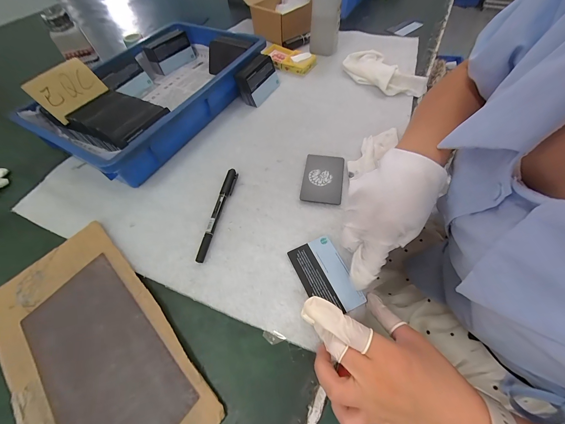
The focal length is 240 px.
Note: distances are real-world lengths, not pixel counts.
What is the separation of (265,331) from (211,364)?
2.30 inches

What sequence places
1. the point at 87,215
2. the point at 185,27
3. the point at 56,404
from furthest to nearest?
1. the point at 185,27
2. the point at 87,215
3. the point at 56,404

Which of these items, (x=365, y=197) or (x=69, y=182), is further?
(x=69, y=182)

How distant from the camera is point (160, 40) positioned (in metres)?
0.493

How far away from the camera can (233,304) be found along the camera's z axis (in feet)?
0.852

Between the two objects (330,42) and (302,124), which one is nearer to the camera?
(302,124)

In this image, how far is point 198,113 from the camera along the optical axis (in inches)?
15.36

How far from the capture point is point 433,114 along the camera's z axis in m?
0.274

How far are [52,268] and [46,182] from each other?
16.5cm

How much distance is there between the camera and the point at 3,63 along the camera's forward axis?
2.233 feet

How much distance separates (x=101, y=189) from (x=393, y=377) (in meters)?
0.413

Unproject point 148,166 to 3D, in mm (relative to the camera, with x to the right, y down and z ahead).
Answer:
(-194, -66, 352)

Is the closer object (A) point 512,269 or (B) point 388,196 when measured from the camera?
(A) point 512,269

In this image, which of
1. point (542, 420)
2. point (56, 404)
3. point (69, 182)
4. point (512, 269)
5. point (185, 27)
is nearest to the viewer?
point (512, 269)

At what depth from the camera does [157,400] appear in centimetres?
21.3

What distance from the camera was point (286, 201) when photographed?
32.7 cm

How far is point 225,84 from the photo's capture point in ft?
1.345

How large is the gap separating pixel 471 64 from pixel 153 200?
16.19 inches

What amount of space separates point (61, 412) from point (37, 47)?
946mm

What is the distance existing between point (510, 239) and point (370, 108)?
32.6 cm

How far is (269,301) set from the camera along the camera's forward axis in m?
0.257

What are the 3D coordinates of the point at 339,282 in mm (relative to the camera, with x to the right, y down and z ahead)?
(62, 77, 266)

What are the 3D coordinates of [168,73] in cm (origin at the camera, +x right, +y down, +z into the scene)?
(-24.2, -29.3, 51.6)
